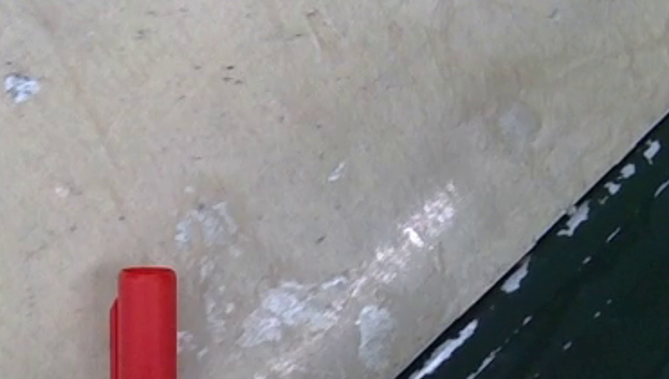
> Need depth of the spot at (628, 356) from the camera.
It's roughly 0.187 m from the lens.
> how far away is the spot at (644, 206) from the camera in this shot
Roughly 0.194 m.
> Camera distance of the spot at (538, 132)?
Somewhere near 0.188 m.
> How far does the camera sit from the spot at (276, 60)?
Roughly 0.167 m.
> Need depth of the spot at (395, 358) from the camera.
Roughly 0.170 m from the viewpoint.
